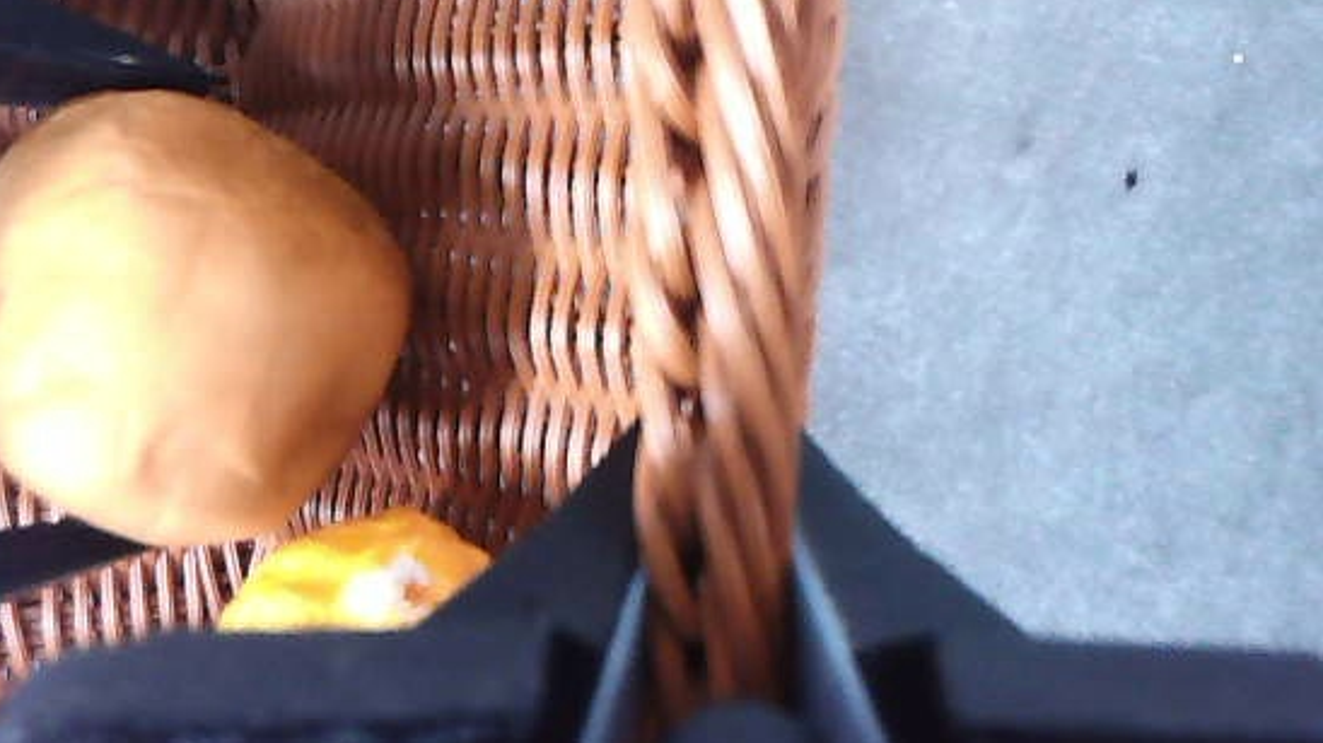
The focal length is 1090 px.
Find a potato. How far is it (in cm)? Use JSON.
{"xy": [179, 307], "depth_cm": 15.4}
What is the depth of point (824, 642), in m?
0.08
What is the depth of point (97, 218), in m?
0.15
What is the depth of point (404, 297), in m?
0.19
